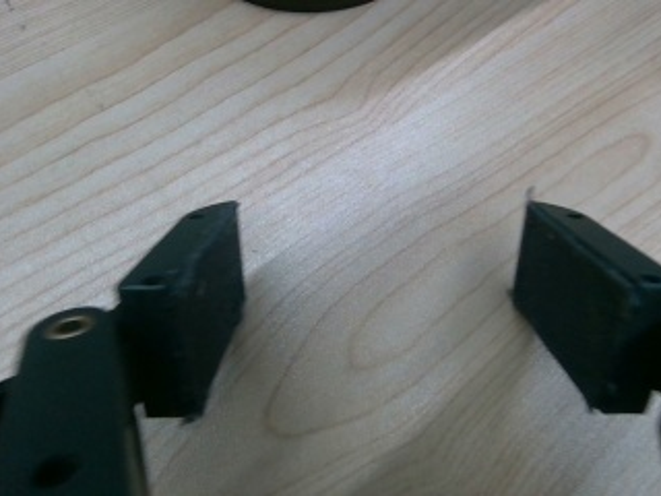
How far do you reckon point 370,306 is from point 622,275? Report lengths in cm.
About 5.3 centimetres.
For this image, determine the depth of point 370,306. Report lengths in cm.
Around 10.4 centimetres.
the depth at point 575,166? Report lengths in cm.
11.8 centimetres, roughly.
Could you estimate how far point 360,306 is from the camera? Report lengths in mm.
I'd estimate 104 millimetres.
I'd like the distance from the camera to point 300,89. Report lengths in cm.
Point 300,89 sits about 13.2 centimetres away.
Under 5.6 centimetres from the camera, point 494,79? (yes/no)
no
